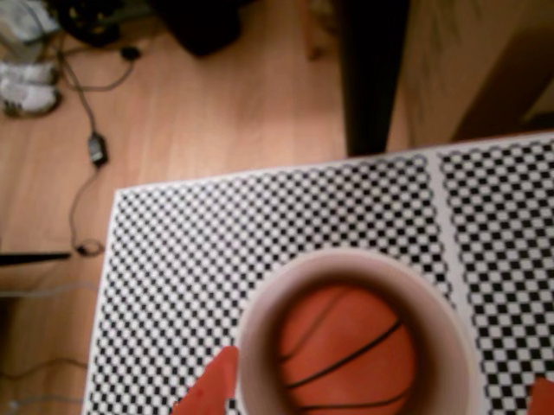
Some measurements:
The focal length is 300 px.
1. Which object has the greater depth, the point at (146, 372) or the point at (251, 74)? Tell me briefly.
The point at (251, 74).
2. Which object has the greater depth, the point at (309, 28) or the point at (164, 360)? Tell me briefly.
The point at (309, 28).
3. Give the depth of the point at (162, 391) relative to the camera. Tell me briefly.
221 mm, roughly.
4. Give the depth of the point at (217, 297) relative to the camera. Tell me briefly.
Roughly 230 mm from the viewpoint.
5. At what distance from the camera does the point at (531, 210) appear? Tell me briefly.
Its depth is about 197 mm.
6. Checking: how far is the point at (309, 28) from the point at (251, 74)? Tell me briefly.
They're about 214 mm apart.
